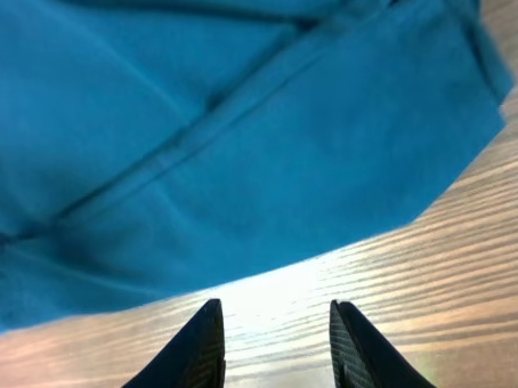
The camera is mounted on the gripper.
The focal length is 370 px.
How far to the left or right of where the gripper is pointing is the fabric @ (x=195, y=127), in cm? Approximately 6.6 cm left.
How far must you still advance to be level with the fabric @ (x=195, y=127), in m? 0.188 m ahead.
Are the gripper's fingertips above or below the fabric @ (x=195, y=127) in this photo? The gripper's fingertips appear below the fabric @ (x=195, y=127) in the photo.
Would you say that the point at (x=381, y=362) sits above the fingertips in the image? No.
